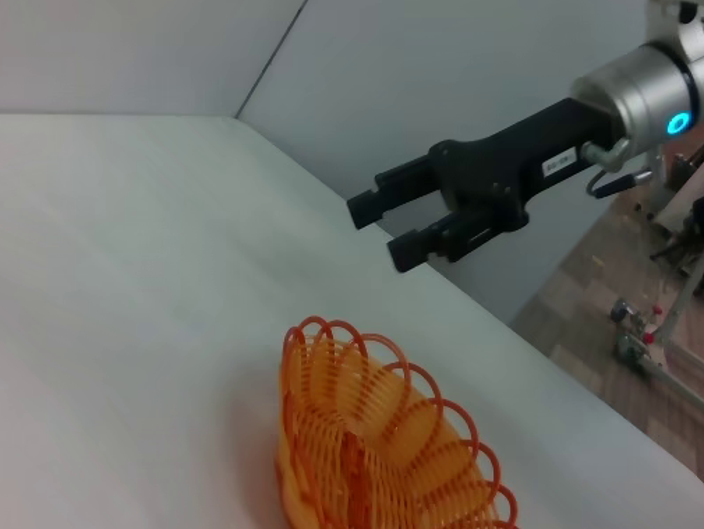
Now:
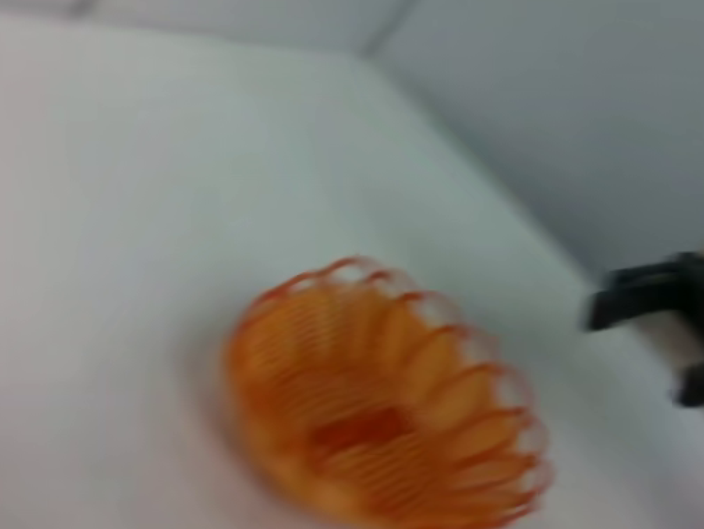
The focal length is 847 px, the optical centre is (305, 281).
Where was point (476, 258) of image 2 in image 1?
[363, 290]
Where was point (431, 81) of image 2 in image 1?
[296, 137]
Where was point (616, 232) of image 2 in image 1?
[492, 247]
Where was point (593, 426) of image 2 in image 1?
[497, 425]
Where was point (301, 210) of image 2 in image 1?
[183, 266]
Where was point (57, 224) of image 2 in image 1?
out of view
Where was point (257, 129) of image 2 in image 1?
[128, 198]
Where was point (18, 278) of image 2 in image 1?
out of view
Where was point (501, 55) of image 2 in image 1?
[355, 103]
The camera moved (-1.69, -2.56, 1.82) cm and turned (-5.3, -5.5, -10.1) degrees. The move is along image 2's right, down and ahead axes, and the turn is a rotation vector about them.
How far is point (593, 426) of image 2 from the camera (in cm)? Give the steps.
Match in image 1: (497, 425)
Lens distortion: small
With the camera's turn undone = (497, 425) rotated by (5.3, 5.5, 10.1) degrees = (559, 387)
Shift in y = 387 - 426 = -39 px
Pixels from centre = 387 - 281 = 106 px
Depth = (focal length · move down - pixels from centre · move ahead) / shift = (847 · (-2.56) - 106 · 1.82) / (-39) = (-2168.32 - 192.92) / (-39) = -2361.24 / (-39) = 60.5 cm
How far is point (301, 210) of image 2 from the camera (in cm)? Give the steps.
Match in image 1: (183, 266)
Lens distortion: small
With the camera's turn undone = (183, 266) rotated by (5.3, 5.5, 10.1) degrees = (276, 174)
Shift in y = 174 - 210 = -36 px
Pixels from centre = 174 - 281 = -107 px
Depth = (focal length · move down - pixels from centre · move ahead) / shift = (847 · (-2.56) - (-107) · 1.82) / (-36) = (-2168.32 - (-194.74)) / (-36) = -1973.58 / (-36) = 54.8 cm
